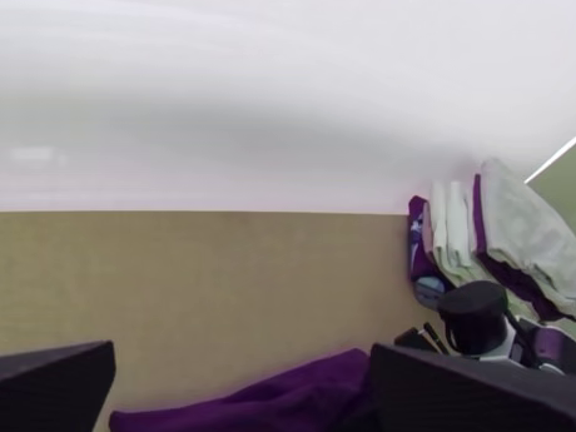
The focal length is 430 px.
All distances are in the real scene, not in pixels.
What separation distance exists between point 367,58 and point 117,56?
0.288 m

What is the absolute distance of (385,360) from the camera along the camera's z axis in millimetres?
101

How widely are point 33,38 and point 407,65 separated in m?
0.439

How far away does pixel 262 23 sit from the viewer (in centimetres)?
40.6

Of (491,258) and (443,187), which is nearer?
(491,258)

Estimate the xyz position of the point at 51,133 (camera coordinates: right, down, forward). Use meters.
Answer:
(-0.255, -0.095, 0.417)

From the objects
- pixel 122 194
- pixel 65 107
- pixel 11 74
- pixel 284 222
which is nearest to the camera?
pixel 11 74

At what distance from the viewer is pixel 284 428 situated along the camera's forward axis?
1.348 feet

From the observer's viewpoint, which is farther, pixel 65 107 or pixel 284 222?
pixel 284 222

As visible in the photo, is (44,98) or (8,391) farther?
(44,98)

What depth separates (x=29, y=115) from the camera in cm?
38.4

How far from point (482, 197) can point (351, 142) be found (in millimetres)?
233

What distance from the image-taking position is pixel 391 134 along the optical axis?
2.128 feet

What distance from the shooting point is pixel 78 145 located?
1.467ft

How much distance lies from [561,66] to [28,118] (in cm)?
82.5

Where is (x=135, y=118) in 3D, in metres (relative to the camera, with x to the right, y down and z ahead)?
(-0.166, -0.110, 0.449)

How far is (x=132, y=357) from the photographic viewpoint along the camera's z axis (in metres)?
0.401

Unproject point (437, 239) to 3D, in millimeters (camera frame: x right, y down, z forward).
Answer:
(233, 34, 643)

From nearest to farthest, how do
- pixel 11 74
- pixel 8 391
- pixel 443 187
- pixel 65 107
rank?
pixel 8 391
pixel 11 74
pixel 65 107
pixel 443 187

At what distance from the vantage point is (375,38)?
472 mm

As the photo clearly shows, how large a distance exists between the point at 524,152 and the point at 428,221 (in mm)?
405

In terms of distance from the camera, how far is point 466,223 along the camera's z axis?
647 millimetres

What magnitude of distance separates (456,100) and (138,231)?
50.8cm
